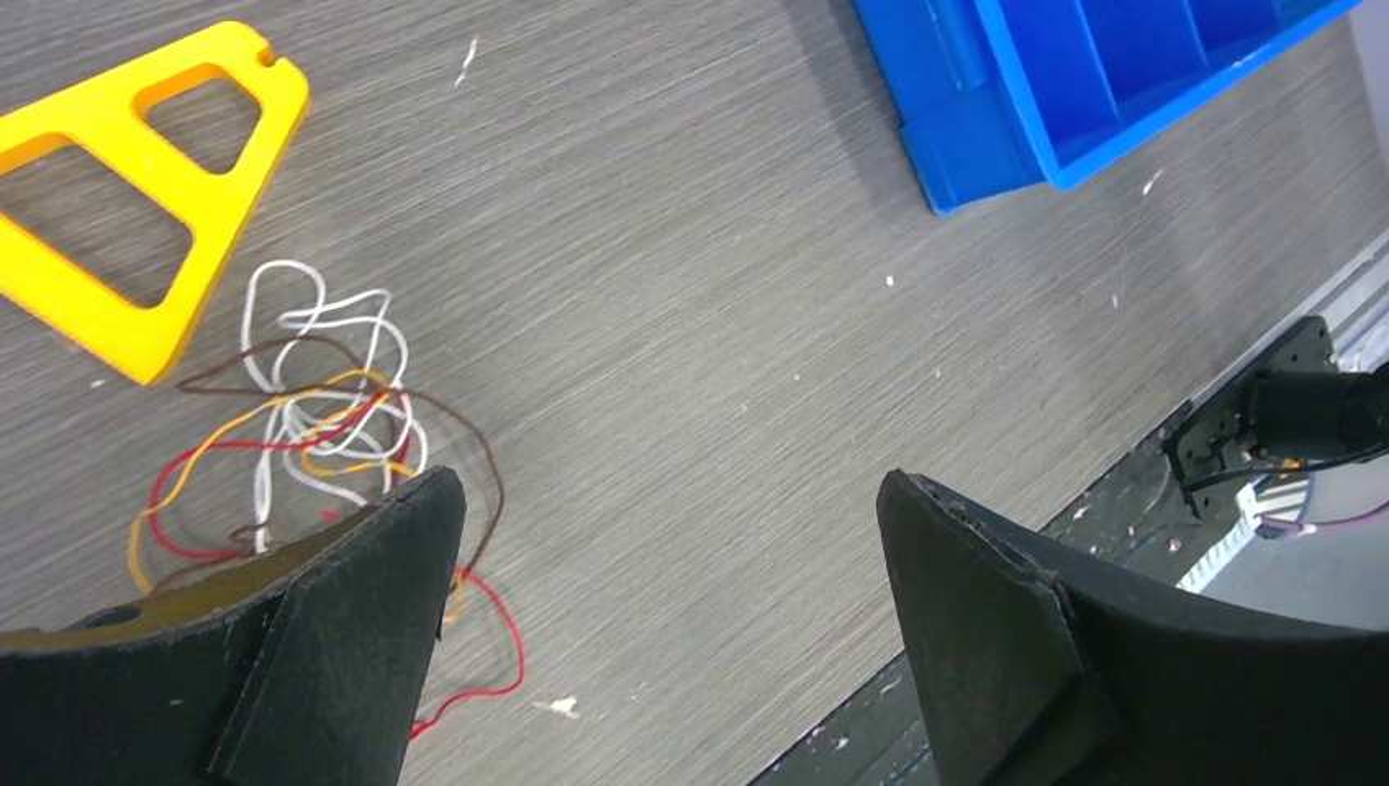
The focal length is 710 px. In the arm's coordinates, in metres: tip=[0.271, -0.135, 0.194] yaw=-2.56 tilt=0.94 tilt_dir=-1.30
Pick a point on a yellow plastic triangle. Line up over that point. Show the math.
Yellow plastic triangle: at (89, 115)
Where the gripper would land: (527, 437)
Offset right in the picture ≈ -0.153 m
Offset up in the picture ≈ 0.115 m
Picture right, in the arm's axes = (cos(yaw), sin(yaw)) = (cos(-2.56), sin(-2.56)) = (-0.836, -0.549)
Picture up, in the arm's axes = (-sin(yaw), cos(yaw)) = (0.549, -0.836)
Move = offset right × picture right + offset up × picture up = -0.153 × (-0.836, -0.549) + 0.115 × (0.549, -0.836) = (0.191, -0.012) m
New position = tip + move = (0.271, -0.135) + (0.191, -0.012) = (0.462, -0.147) m
Distance to move = √(0.191² + (-0.012)²) = 0.191 m
Already lined up (within 0.02 m)? 0.191 ≥ 0.02, so no
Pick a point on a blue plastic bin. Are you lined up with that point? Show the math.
Blue plastic bin: at (1019, 123)
Where the gripper would land: (527, 437)
Offset right in the picture ≈ 0.204 m
Offset up in the picture ≈ 0.141 m
Picture right, in the arm's axes = (cos(yaw), sin(yaw)) = (cos(-2.56), sin(-2.56)) = (-0.836, -0.549)
Picture up, in the arm's axes = (-sin(yaw), cos(yaw)) = (0.549, -0.836)
Move = offset right × picture right + offset up × picture up = 0.204 × (-0.836, -0.549) + 0.141 × (0.549, -0.836) = (-0.093, -0.230) m
New position = tip + move = (0.271, -0.135) + (-0.093, -0.230) = (0.178, -0.365) m
Distance to move = √((-0.093)² + (-0.230)²) = 0.248 m
Lined up (within 0.02 m)? 0.248 ≥ 0.02, so no
